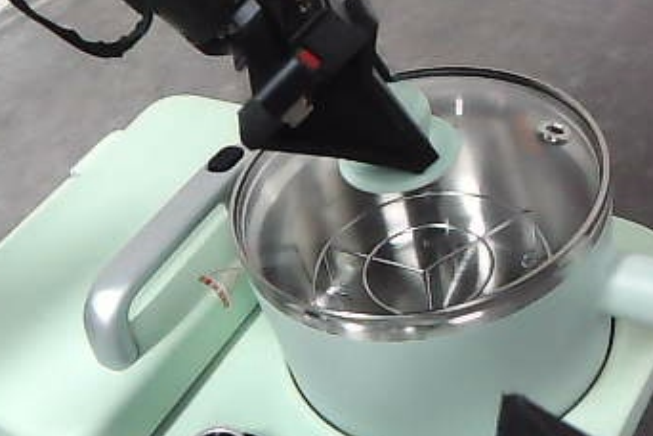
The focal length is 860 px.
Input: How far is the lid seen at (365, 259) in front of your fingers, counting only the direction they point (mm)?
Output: 244 millimetres
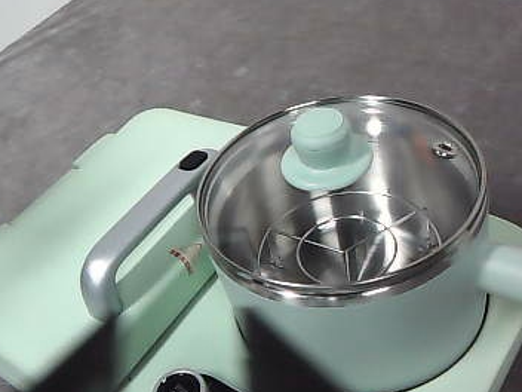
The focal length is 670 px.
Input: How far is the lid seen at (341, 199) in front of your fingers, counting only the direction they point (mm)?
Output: 245 millimetres
